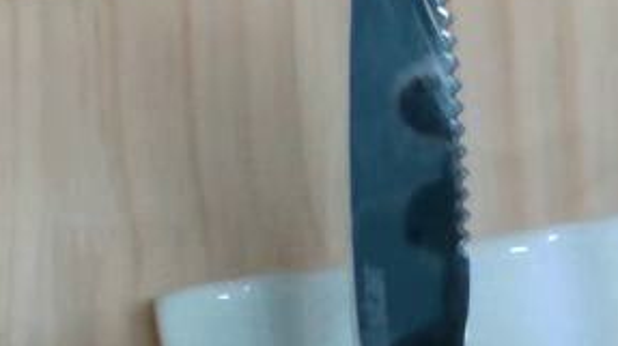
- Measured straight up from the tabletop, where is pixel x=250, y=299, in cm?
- 2.0 centimetres
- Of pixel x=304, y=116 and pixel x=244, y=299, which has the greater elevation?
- pixel x=244, y=299
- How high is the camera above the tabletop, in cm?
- 27.1 centimetres
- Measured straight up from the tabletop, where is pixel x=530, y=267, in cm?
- 2.2 centimetres
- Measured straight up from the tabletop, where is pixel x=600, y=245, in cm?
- 2.2 centimetres
